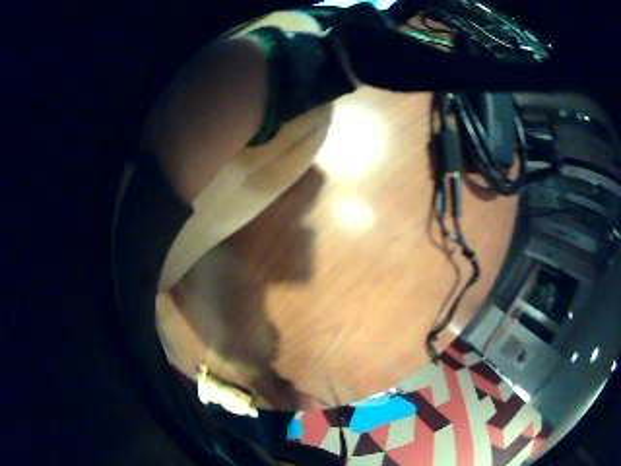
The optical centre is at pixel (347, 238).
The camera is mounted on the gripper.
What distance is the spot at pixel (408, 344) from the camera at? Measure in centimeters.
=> 14.9
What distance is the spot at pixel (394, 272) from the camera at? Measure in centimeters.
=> 11.0
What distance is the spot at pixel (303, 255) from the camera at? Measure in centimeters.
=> 8.5
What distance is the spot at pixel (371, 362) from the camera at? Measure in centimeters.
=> 13.7
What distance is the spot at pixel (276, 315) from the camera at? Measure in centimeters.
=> 8.9
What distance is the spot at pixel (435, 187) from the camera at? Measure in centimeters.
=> 10.0
